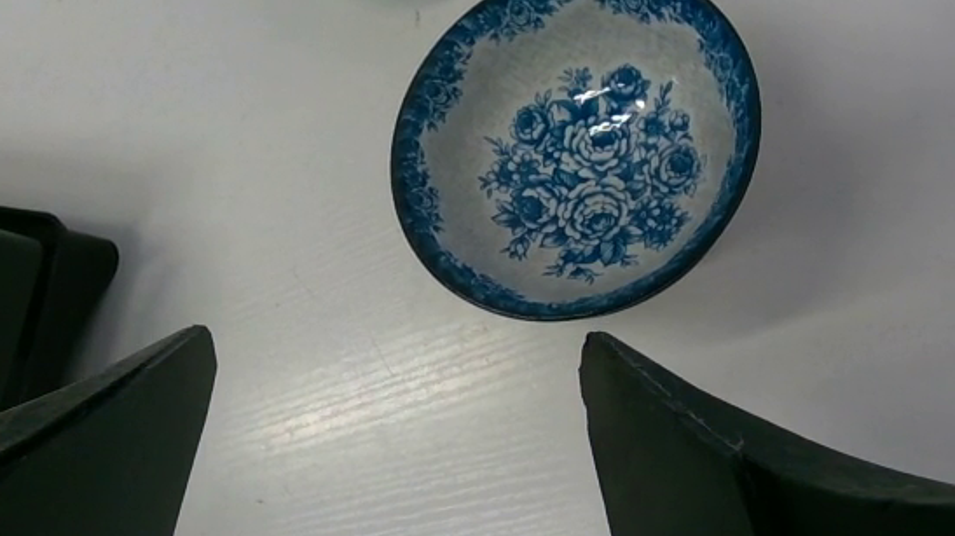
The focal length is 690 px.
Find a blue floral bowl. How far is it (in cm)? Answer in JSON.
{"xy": [575, 144], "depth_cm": 26.2}
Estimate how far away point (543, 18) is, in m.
0.24
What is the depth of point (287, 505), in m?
0.33
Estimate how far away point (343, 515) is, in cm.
31.4
